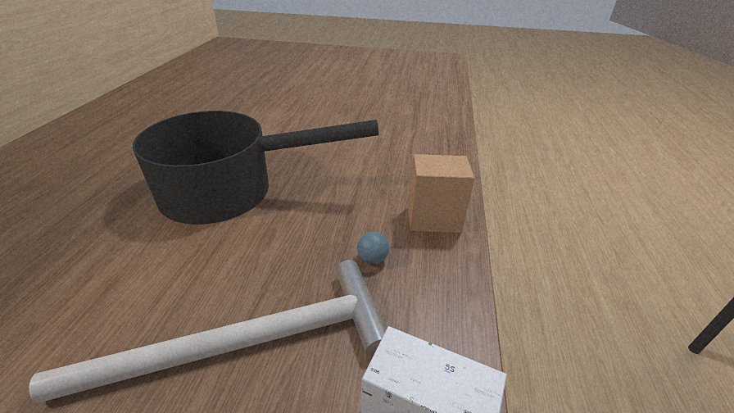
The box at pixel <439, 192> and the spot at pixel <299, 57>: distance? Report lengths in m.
About 0.848 metres, straight-line.
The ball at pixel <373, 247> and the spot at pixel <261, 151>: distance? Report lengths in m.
About 0.221 metres, straight-line.
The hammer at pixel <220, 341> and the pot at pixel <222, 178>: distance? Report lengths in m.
About 0.220 metres, straight-line.
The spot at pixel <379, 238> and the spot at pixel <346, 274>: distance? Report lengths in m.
About 0.062 metres, straight-line.
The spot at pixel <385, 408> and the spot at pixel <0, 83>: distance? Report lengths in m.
About 0.852 metres, straight-line.
